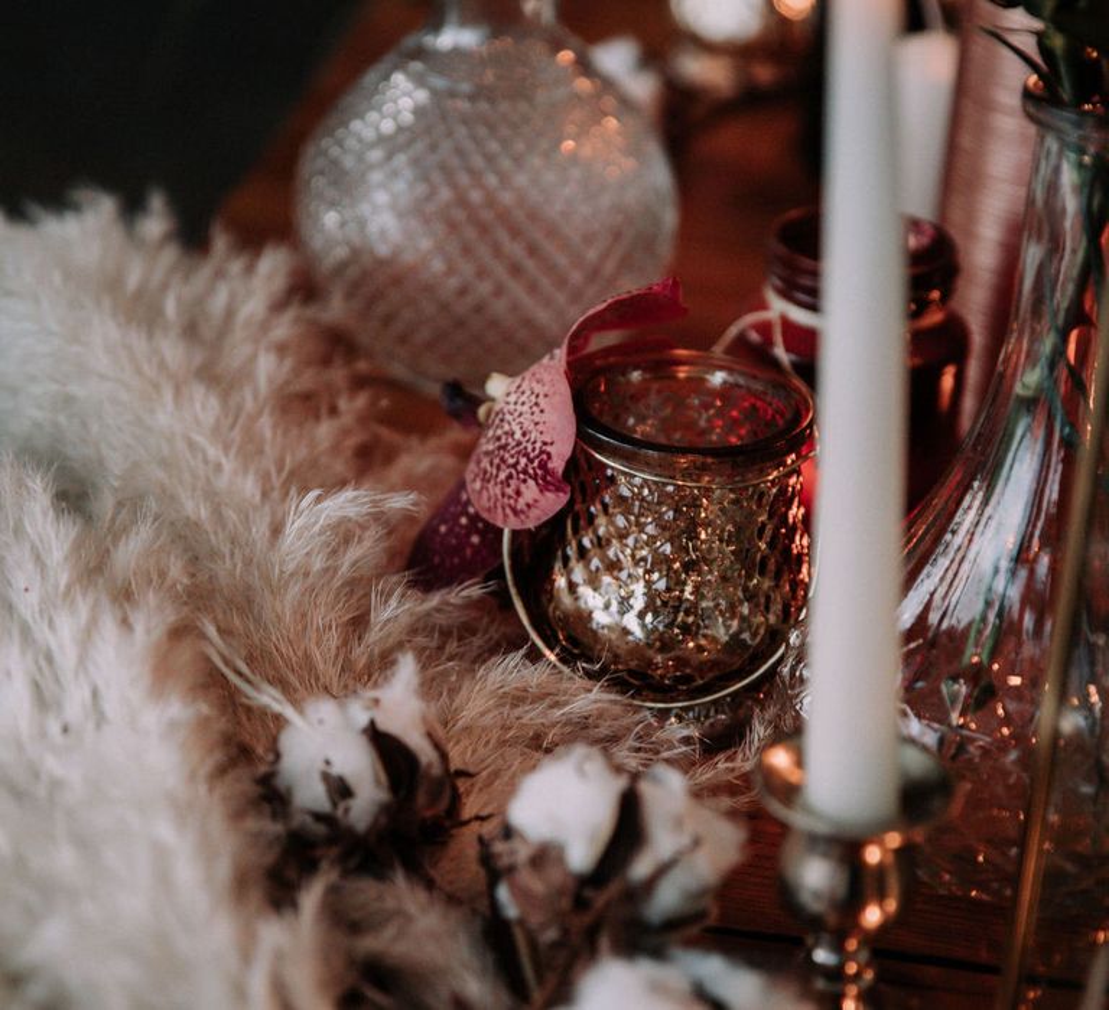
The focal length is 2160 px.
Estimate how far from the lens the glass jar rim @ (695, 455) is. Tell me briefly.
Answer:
Roughly 54.4 cm from the viewpoint.
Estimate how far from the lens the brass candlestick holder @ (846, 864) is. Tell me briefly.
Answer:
Roughly 44.4 cm from the viewpoint.
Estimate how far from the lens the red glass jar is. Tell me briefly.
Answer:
Roughly 65.7 cm from the viewpoint.
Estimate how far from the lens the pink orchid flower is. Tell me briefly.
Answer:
Roughly 56.8 cm from the viewpoint.
